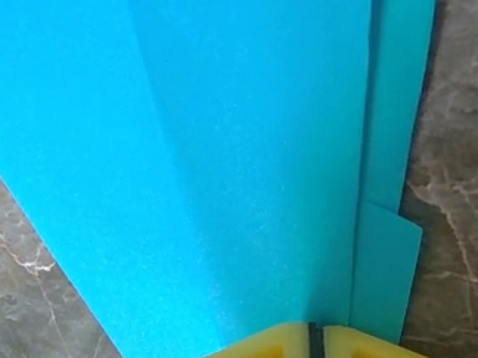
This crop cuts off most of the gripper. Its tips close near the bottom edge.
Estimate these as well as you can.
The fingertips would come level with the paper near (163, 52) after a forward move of 0.02 metres.
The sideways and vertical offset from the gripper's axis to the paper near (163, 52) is 0.02 metres to the left and 0.04 metres up.
